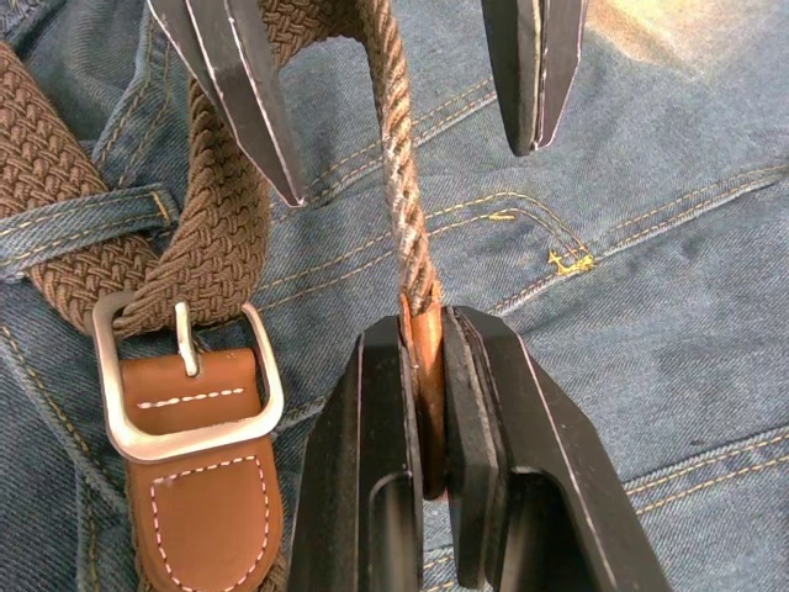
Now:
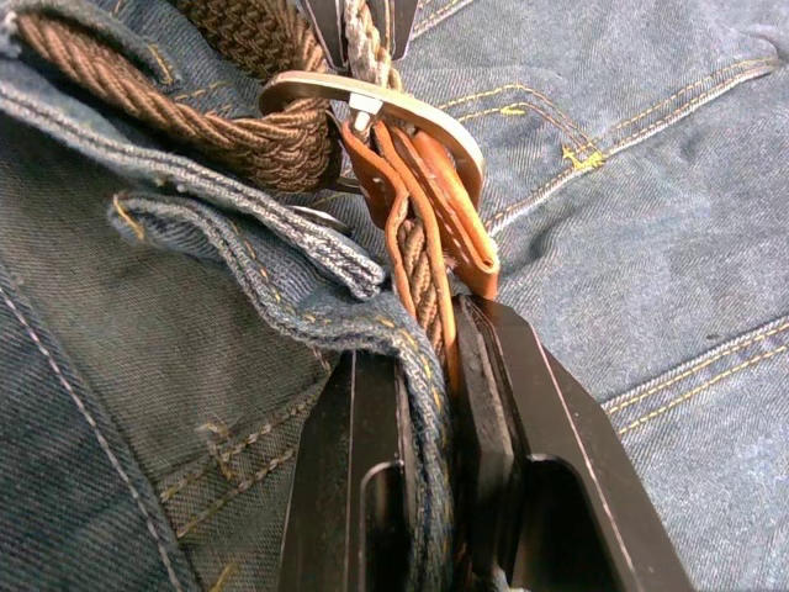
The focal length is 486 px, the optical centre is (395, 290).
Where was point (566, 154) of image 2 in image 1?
[552, 259]
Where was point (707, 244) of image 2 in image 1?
[700, 346]
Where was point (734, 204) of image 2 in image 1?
[732, 306]
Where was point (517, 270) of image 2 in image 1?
hidden
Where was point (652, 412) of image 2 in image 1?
hidden
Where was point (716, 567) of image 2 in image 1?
out of view
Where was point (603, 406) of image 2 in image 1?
hidden
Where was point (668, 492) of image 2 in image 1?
out of view
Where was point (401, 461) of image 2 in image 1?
on the gripper
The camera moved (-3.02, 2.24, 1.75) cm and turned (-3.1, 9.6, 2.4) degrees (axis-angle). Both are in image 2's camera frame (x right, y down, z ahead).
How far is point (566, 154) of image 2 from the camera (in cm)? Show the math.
Same point in image 1: (552, 259)
Lens distortion: small
Without the rotation = (552, 259) rotated by (3.1, -9.6, -2.4) degrees = (465, 229)
Disparity in x = 465 - 566 = -101 px
Pixels from centre = 465 - 395 = 70 px
Depth = (focal length · move right - pixels from centre · move ahead) / disparity = (486 · (-3.02) - 70 · 1.75) / (-101) = (-1467.72 - 122.5) / (-101) = -1590.22 / (-101) = 15.7 cm
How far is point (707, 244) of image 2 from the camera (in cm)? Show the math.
Same point in image 1: (700, 346)
Lens distortion: small
Without the rotation = (700, 346) rotated by (3.1, -9.6, -2.4) degrees = (597, 306)
Disparity in x = 597 - 707 = -110 px
Pixels from centre = 597 - 395 = 202 px
Depth = (focal length · move right - pixels from centre · move ahead) / disparity = (486 · (-3.02) - 202 · 1.75) / (-110) = (-1467.72 - 353.5) / (-110) = -1821.22 / (-110) = 16.6 cm
